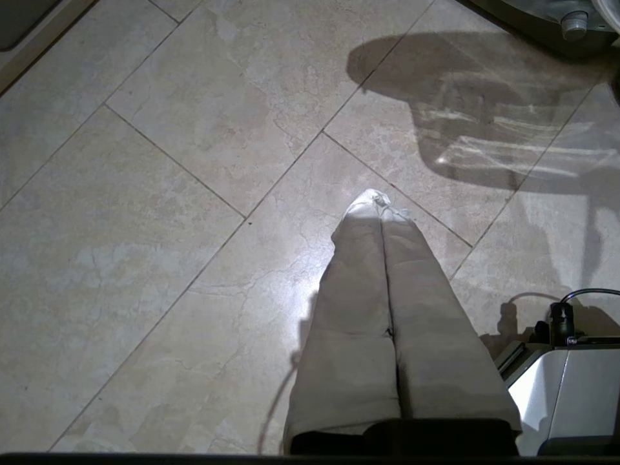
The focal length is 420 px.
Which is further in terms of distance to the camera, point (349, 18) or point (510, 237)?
point (349, 18)

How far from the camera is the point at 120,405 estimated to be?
699mm

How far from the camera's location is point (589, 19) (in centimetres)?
40.8

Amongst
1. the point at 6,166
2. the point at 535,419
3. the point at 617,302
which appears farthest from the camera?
the point at 6,166

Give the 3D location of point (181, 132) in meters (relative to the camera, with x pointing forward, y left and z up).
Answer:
(0.773, 0.230, 0.179)

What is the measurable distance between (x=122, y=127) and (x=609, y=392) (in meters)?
0.83

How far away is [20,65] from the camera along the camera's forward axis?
78.2 centimetres

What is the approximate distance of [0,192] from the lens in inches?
30.16

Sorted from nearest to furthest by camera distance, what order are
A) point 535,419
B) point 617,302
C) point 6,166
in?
point 535,419, point 617,302, point 6,166

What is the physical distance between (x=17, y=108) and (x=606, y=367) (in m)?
0.99

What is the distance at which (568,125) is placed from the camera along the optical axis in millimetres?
745

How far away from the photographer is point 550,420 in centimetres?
43.0

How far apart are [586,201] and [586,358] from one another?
39.7cm

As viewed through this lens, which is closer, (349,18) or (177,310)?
(177,310)

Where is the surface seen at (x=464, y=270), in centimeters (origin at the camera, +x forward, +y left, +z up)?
(70.8, -26.7, -6.6)

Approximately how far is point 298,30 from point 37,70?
0.48 meters

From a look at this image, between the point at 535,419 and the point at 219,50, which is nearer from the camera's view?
the point at 535,419

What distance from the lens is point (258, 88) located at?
2.572 ft

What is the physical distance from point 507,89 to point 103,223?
2.517 ft

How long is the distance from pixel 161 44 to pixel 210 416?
67.0 centimetres

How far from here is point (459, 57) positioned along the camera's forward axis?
77.8 cm

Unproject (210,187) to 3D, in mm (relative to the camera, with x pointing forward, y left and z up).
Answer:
(753, 173, 78)

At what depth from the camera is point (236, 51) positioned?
0.80 metres
